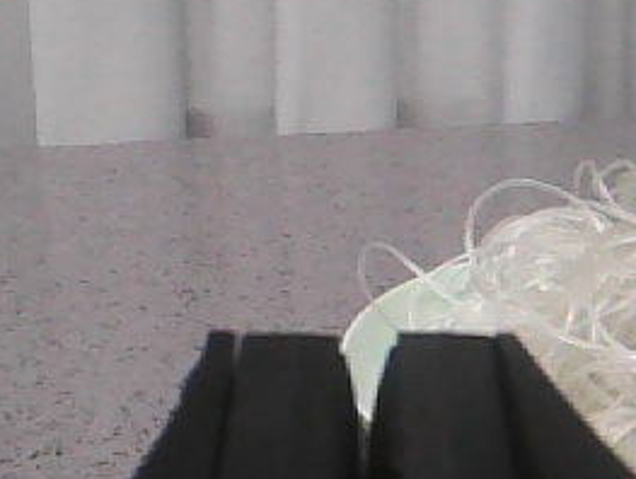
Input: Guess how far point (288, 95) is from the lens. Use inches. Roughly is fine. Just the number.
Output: 28
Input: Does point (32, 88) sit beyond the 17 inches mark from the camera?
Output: yes
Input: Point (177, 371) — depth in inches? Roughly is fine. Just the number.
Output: 16
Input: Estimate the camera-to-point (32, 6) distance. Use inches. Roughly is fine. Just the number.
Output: 27
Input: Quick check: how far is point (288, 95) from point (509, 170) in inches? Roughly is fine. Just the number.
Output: 6
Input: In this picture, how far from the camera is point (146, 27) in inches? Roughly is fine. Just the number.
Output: 28
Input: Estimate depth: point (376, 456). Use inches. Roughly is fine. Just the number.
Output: 4
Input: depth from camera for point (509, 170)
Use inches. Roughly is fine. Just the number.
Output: 25
